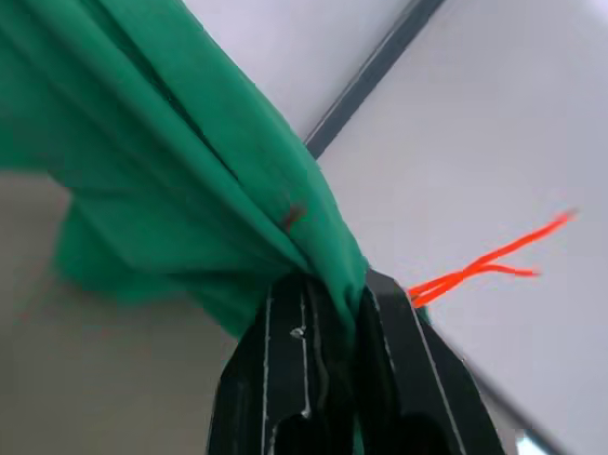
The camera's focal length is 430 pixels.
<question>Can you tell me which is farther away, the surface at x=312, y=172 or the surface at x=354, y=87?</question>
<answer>surface at x=354, y=87</answer>
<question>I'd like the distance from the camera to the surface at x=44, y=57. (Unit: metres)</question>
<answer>0.080</answer>
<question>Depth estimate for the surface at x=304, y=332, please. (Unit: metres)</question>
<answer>0.066</answer>
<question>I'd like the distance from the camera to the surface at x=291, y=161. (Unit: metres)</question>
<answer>0.079</answer>
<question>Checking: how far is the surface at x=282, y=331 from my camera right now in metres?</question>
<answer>0.065</answer>
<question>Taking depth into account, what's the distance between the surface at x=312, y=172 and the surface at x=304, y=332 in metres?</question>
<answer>0.031</answer>
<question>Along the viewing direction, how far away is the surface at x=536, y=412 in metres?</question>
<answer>0.727</answer>
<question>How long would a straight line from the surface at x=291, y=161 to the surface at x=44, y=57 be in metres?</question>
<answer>0.052</answer>
